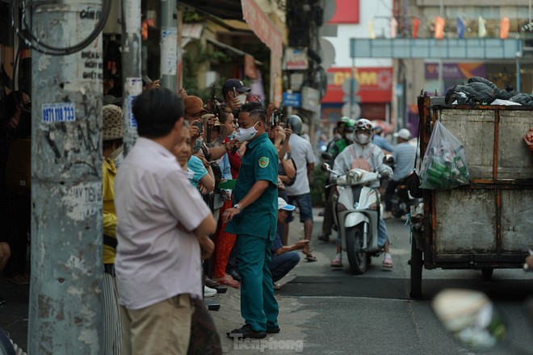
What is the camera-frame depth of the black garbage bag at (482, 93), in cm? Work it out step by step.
Edges: (467, 83), (492, 102)
Actual span across the line of sight ≈ 31.0 cm
Span in pixels = √((492 - 467)² + (102 - 83)²) = 31 px
Focal length ≈ 1910 px
Depth = focal length × actual span / span in pixels = 1910 × 31.0 / 31 = 1910.0 cm
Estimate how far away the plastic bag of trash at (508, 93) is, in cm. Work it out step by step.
Edges: (496, 98), (515, 90)
Actual span across the line of sight ≈ 21.8 cm
Span in pixels = √((515 - 496)² + (98 - 90)²) = 21 px
Depth = focal length × actual span / span in pixels = 1910 × 21.8 / 21 = 1982.8 cm
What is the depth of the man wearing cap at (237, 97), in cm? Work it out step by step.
Edges: (224, 81), (244, 103)
Actual span across the line of sight ≈ 30.3 cm
Span in pixels = √((244 - 224)² + (103 - 81)²) = 30 px
Depth = focal length × actual span / span in pixels = 1910 × 30.3 / 30 = 1929.1 cm
